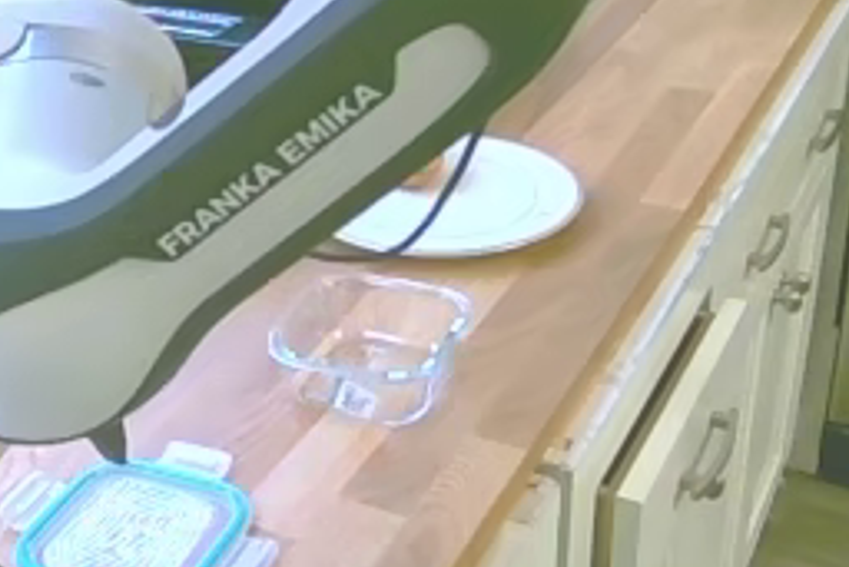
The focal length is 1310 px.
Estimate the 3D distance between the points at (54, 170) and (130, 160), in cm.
4.3
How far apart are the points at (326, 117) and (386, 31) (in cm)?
3.1
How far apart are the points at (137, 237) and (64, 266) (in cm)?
2.5
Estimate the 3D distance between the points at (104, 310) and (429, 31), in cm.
13.2
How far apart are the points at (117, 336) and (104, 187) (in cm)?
4.9
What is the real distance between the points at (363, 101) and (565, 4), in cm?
6.3
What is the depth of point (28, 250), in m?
0.399
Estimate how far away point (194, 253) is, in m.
0.398
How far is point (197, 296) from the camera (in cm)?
41.1
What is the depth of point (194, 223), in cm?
39.0
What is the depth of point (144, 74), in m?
0.485
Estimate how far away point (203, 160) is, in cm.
38.0
